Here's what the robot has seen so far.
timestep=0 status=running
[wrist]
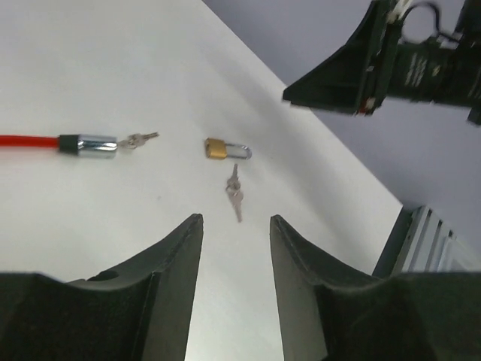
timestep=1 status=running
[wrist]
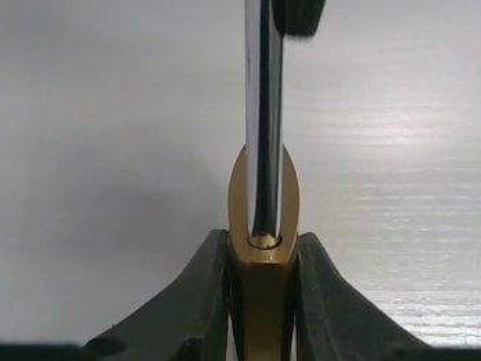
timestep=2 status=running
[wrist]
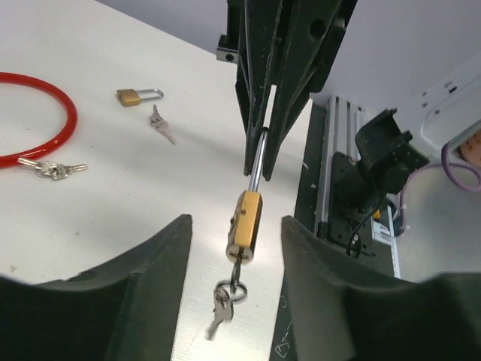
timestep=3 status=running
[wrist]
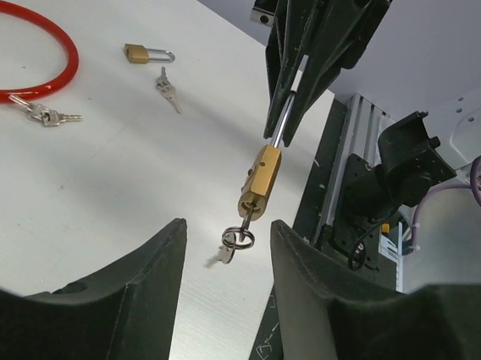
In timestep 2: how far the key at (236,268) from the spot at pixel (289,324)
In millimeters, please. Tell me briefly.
Around 258 mm.

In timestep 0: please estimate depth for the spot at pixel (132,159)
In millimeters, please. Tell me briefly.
Approximately 368 mm.

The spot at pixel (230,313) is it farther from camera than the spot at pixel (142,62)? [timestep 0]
No

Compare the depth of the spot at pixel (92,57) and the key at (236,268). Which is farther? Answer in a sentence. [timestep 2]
The more distant is the spot at pixel (92,57).

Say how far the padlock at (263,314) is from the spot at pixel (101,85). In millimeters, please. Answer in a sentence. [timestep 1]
My estimate is 127 mm.

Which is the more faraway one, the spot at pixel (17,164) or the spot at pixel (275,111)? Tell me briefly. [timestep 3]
Probably the spot at pixel (17,164).

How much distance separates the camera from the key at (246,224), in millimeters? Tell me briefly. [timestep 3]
About 150 mm.

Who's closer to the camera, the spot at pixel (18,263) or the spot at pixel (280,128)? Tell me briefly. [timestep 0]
Looks like the spot at pixel (18,263).

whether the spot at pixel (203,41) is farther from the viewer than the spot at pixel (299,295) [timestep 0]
Yes

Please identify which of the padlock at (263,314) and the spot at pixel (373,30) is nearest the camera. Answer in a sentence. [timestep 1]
I'd say the padlock at (263,314).

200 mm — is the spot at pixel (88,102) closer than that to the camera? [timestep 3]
No

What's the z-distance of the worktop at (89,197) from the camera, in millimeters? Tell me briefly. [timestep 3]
Close to 323 mm.

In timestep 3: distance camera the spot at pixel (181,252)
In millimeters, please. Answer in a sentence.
The spot at pixel (181,252) sits about 139 mm away.

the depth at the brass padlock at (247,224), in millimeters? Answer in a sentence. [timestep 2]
The brass padlock at (247,224) sits about 123 mm away.

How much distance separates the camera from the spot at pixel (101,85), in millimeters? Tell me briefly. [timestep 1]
205 mm from the camera.

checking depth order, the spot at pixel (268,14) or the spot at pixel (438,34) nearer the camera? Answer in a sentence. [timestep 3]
The closer one is the spot at pixel (268,14).

